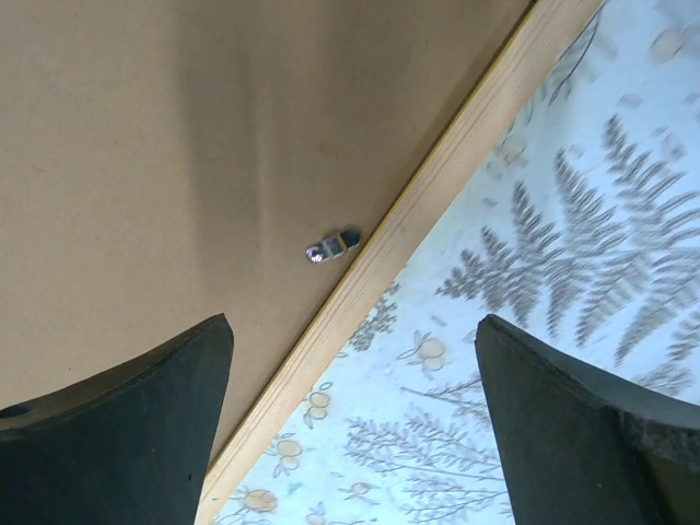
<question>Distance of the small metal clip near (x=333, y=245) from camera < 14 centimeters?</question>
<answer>No</answer>
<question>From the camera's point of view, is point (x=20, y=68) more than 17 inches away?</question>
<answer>No</answer>
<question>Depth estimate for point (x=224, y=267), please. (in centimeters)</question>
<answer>20.1 centimeters</answer>
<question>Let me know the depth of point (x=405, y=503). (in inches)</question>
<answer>9.6 inches</answer>
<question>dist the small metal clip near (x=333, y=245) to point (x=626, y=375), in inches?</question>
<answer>5.4 inches</answer>
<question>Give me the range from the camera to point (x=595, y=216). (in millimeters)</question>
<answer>176 millimeters</answer>
